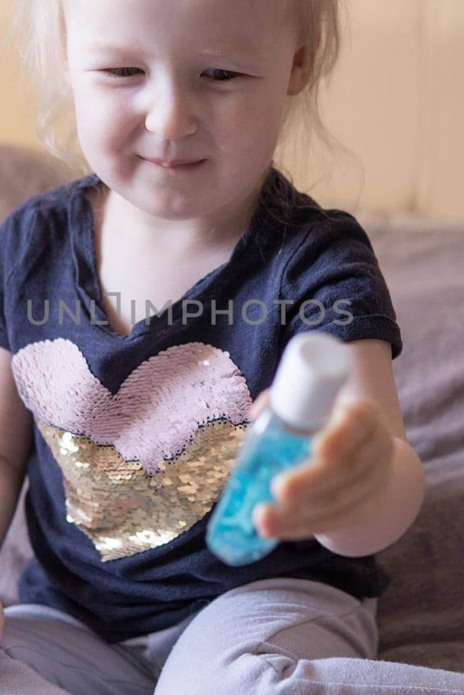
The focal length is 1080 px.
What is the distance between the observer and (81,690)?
0.81 metres

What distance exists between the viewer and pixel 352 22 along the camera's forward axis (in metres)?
1.29

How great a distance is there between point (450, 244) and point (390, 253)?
0.09 m

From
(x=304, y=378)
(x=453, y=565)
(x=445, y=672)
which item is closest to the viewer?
(x=304, y=378)

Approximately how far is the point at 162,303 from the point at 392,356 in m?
0.18

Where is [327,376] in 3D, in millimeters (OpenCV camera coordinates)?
(38, 11, 429)

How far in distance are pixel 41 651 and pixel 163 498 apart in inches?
5.7

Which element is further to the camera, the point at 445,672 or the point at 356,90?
the point at 356,90

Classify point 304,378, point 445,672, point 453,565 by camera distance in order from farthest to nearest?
point 453,565 > point 445,672 > point 304,378

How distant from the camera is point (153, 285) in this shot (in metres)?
0.84

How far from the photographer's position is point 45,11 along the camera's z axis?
0.82m

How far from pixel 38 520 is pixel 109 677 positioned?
151mm

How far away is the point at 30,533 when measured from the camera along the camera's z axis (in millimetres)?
928

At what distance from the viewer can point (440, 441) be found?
3.57ft

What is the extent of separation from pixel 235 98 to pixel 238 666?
1.20 feet

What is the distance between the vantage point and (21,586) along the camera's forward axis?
94 centimetres

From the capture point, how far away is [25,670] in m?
0.76

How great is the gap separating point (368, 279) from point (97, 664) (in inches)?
14.3

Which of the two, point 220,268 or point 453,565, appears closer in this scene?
point 220,268

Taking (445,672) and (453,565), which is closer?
(445,672)

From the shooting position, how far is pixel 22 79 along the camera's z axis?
42.1 inches

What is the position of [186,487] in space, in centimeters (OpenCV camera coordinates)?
(-3, 10, 81)

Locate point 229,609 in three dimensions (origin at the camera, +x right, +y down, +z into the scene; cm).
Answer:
(0, 18, 76)
